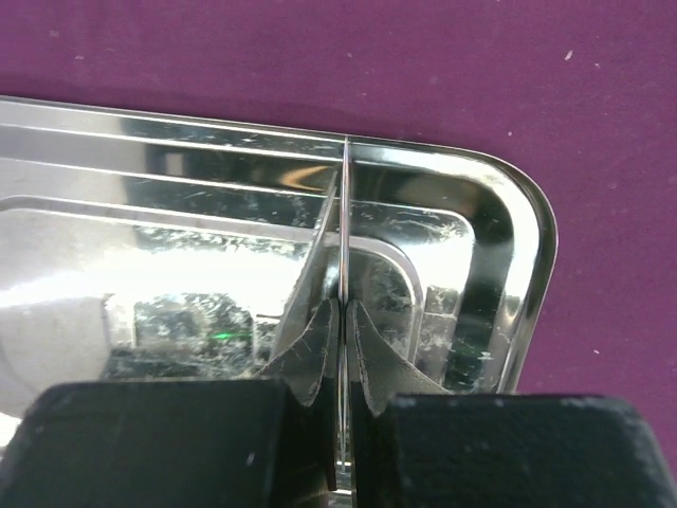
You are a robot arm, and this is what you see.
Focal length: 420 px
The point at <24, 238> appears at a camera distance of 0.15 m.
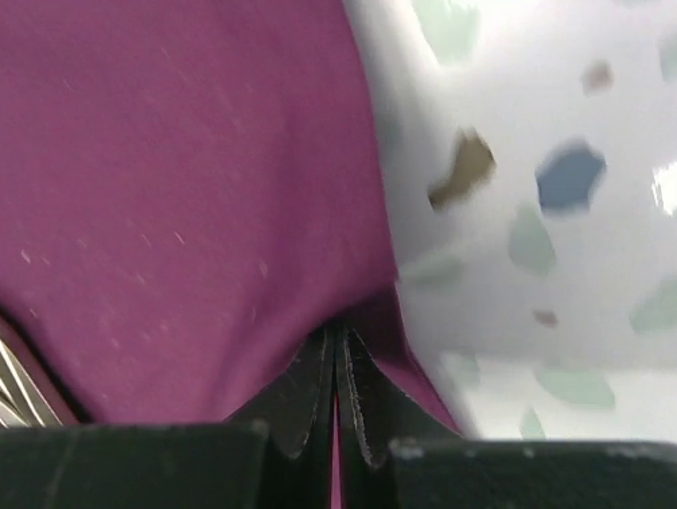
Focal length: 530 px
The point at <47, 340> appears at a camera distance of 0.20 m.
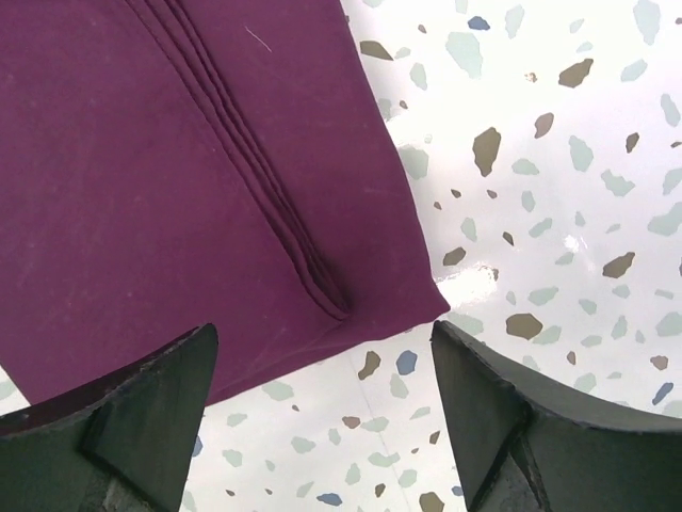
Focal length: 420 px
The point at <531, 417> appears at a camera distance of 0.07 m.
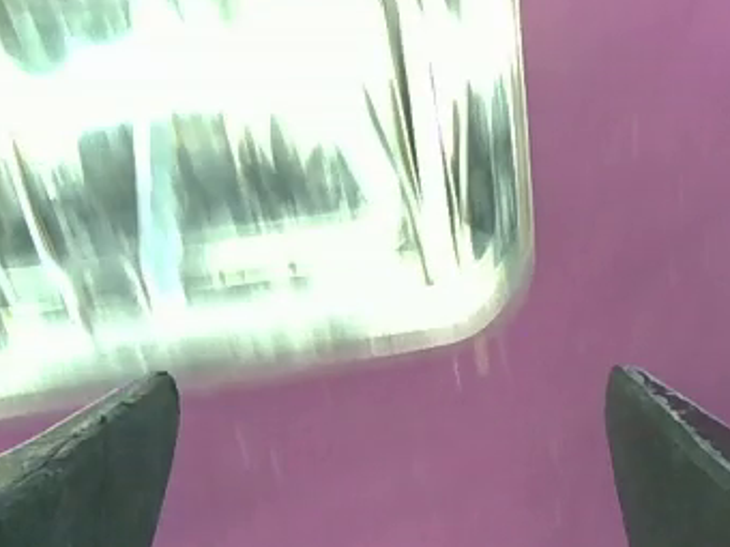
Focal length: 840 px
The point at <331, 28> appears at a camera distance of 0.28 m.
